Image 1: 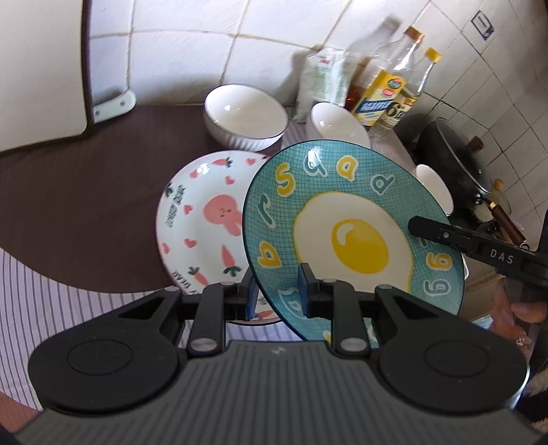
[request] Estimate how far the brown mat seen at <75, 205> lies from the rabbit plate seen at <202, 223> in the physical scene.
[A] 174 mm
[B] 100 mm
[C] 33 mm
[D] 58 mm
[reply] [A]
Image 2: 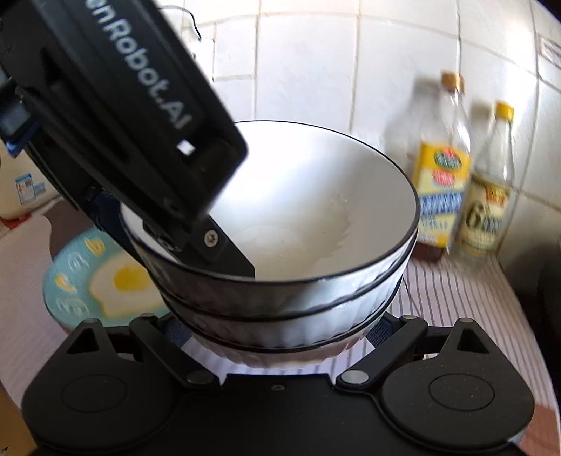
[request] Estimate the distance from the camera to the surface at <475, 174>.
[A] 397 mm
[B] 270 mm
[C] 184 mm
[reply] [B]
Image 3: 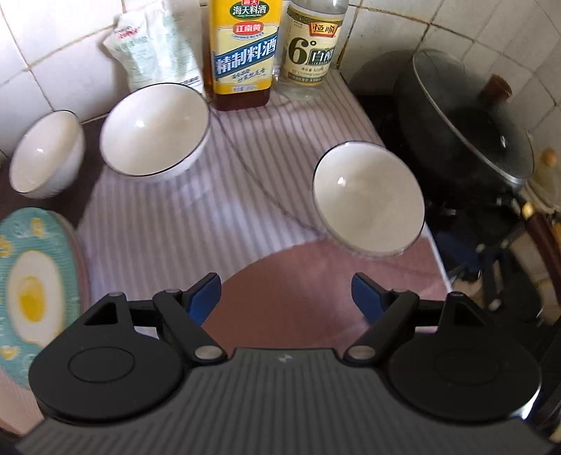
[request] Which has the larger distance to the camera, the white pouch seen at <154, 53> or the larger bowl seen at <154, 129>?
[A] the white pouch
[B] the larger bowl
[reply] [B]
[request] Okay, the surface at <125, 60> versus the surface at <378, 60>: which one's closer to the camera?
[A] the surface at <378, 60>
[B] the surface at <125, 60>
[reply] [B]
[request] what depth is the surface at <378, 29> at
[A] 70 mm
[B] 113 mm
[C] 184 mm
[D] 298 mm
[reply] [D]
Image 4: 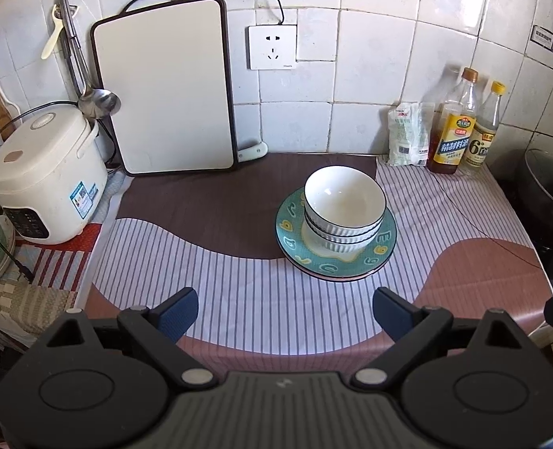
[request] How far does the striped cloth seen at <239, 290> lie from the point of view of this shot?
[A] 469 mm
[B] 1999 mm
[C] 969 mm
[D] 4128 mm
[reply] [A]
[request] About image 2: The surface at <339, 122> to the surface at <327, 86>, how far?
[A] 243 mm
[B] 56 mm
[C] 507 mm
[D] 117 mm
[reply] [B]
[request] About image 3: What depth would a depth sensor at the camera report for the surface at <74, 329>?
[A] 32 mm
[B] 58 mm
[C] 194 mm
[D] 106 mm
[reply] [B]
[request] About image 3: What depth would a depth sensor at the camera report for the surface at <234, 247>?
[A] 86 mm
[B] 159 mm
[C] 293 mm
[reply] [C]
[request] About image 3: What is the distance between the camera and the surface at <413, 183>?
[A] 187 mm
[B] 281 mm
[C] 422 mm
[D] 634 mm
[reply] [B]
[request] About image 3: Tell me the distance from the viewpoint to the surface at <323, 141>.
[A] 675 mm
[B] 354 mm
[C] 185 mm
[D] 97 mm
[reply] [B]
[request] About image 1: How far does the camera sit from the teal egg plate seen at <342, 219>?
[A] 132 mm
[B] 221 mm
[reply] [B]
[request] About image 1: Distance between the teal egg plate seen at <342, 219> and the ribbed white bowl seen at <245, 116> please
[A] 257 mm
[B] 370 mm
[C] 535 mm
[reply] [A]
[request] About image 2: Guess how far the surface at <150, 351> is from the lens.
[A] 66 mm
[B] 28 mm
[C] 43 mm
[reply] [A]
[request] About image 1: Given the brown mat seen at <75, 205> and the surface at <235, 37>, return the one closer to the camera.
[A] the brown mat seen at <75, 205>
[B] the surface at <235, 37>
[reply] [A]
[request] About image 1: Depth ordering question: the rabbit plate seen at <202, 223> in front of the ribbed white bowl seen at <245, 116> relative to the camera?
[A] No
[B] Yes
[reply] [B]
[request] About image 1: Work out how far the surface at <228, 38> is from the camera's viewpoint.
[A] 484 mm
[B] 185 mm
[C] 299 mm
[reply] [C]
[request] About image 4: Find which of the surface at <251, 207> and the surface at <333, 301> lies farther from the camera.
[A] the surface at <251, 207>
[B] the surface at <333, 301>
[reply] [A]
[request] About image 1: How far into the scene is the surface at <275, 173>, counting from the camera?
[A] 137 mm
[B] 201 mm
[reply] [B]
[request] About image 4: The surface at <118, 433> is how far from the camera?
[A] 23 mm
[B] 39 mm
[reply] [B]
